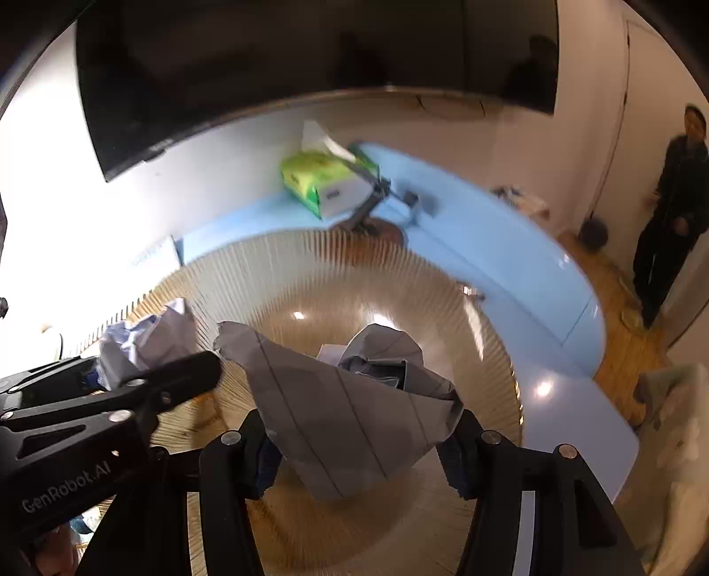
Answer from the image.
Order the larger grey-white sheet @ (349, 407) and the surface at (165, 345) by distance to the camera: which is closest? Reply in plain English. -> The larger grey-white sheet @ (349, 407) is nearer the lens.
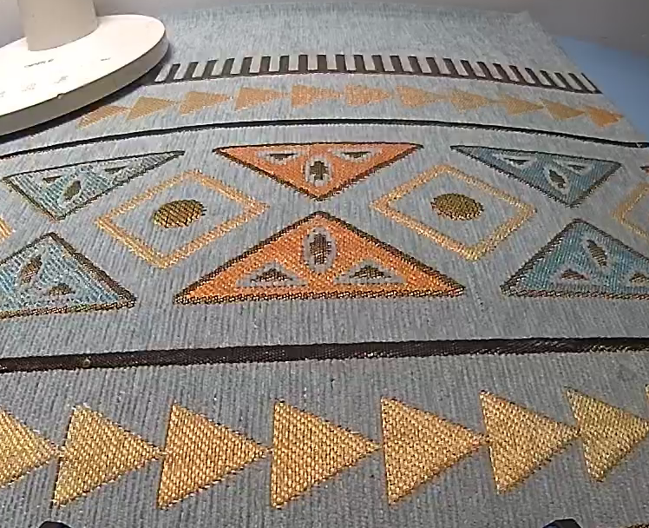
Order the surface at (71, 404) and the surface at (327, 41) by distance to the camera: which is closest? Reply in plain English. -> The surface at (71, 404) is nearer the lens.
